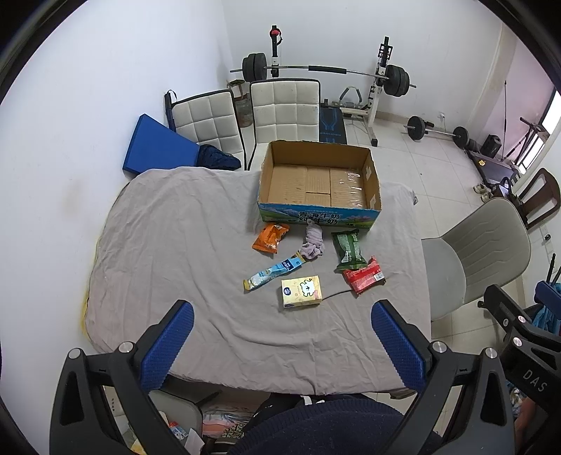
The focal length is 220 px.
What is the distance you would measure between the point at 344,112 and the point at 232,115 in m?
1.583

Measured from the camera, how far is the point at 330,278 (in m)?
0.502

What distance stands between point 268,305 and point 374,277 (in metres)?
0.266

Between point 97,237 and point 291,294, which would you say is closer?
point 291,294

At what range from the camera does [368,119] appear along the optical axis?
198.5 centimetres

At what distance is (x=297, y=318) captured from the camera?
1.505 feet

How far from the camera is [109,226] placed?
0.567m

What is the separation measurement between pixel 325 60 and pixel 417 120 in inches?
49.05

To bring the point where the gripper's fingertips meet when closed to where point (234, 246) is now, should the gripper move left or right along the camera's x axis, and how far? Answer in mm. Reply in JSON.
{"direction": "left", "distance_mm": 116}

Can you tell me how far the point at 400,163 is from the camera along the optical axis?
69.54 inches

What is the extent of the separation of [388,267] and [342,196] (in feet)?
0.808

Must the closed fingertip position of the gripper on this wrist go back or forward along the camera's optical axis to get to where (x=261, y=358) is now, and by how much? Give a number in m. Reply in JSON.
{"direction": "forward", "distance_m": 0.284}

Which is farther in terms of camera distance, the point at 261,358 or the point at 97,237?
the point at 97,237

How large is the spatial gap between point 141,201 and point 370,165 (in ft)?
2.460

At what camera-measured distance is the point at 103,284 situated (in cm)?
47.5

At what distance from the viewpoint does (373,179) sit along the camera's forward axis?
54.8 cm

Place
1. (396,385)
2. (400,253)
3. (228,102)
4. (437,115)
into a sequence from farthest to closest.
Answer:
(437,115) > (228,102) > (400,253) > (396,385)

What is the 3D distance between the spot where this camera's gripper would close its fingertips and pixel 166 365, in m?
0.079

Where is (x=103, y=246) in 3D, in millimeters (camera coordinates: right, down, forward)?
(-582, 30, 531)

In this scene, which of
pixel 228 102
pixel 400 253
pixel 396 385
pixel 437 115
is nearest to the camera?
pixel 396 385

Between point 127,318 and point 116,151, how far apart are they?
0.641 metres

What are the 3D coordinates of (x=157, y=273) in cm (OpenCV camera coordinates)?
(-32.6, 9.5, 50.2)

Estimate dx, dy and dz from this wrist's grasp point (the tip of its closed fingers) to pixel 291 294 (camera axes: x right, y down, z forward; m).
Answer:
(0.028, 0.091, 0.328)

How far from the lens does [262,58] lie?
55.01 inches

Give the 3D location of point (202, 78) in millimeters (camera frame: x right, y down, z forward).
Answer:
(-594, -1225, 1234)

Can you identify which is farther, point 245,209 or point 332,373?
point 245,209

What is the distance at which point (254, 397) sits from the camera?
2.663 feet
